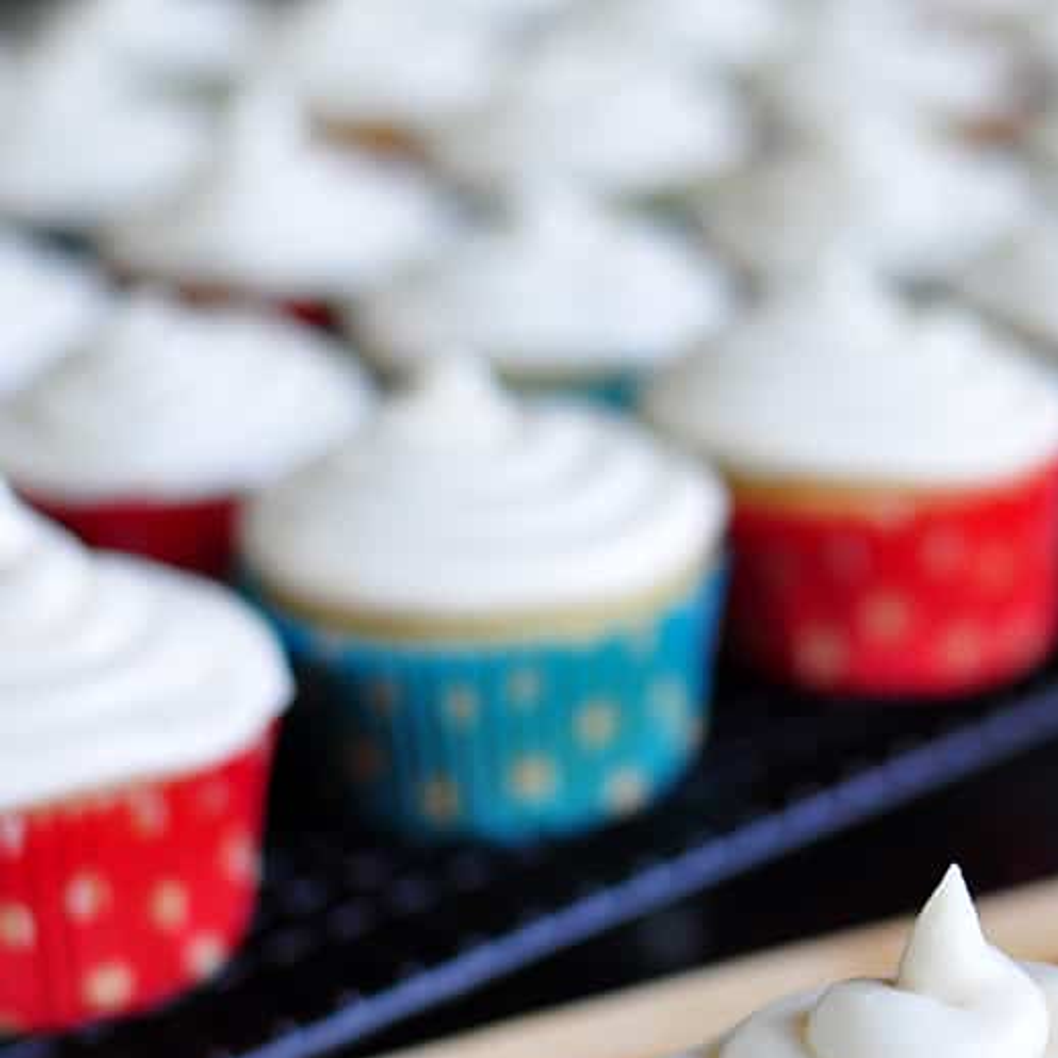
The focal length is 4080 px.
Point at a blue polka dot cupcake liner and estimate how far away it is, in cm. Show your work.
Location: (507, 719)
Opposite edges: (311, 738), (705, 703)
Apparent size = sqrt((705 - 311)^2 + (738 - 703)^2) = 396 px
Physical size ≈ 6.0 cm
Distance = focal length * physical size / apparent size = 4080 * 6.0 / 396 = 61.8 cm
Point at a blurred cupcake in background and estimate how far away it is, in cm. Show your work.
Location: (497, 609)
Opposite edges: (321, 462), (683, 766)
Apparent size = sqrt((683 - 321)^2 + (766 - 462)^2) = 473 px
Physical size ≈ 7.1 cm
Distance = focal length * physical size / apparent size = 4080 * 7.1 / 473 = 61.2 cm
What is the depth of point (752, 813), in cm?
62.0
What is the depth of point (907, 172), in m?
0.796
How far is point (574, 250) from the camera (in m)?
0.739
